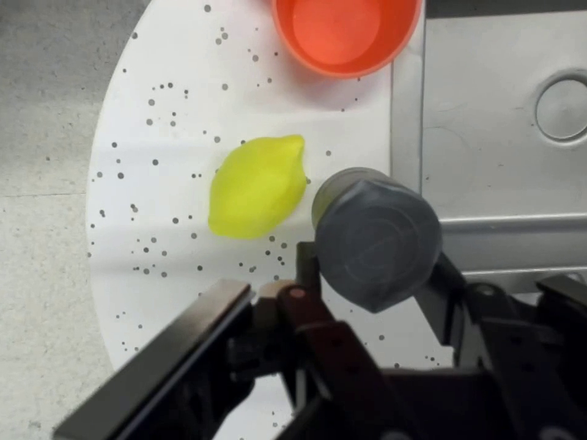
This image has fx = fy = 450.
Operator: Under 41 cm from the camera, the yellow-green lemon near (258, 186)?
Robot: yes
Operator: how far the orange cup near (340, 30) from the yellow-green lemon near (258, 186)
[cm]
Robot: 8.5 cm
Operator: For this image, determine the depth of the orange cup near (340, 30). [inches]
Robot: 8.4 in
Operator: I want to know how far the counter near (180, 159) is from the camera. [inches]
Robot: 9.1 in
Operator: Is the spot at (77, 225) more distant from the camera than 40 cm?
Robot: yes
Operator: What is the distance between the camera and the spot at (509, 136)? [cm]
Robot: 28.3 cm
